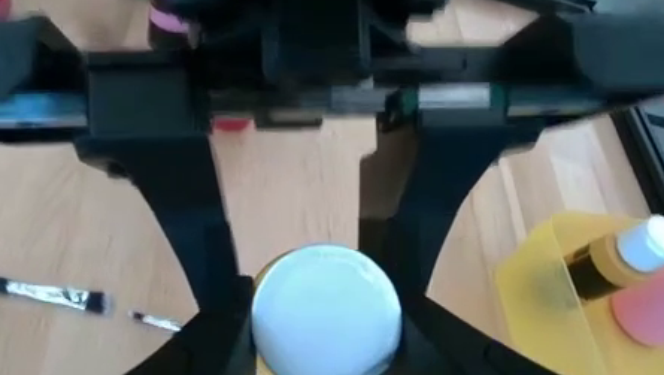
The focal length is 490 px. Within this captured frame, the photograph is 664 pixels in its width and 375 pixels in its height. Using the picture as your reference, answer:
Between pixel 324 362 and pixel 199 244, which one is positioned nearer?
pixel 324 362

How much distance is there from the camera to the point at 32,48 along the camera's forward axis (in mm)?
91

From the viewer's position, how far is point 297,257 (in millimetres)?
88

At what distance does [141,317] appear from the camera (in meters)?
0.26

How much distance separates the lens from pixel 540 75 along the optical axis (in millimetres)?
129

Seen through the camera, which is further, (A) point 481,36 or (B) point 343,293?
(A) point 481,36

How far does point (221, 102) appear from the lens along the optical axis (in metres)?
0.12

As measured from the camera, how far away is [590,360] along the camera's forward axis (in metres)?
0.28

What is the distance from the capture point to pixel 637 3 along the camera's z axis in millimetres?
2895

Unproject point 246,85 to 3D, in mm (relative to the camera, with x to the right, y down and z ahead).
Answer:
(-22, -25, 121)

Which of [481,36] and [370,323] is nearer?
[370,323]

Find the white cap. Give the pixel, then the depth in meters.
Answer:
(326, 317), 0.085 meters

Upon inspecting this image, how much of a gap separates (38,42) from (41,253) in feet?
0.67

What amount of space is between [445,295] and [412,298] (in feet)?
0.86

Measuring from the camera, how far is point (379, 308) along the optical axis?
8.7 centimetres

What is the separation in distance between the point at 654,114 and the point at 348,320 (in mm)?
2695

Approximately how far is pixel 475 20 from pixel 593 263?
31.9 centimetres

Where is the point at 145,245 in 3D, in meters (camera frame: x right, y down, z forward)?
(-0.113, 0.035, 0.280)
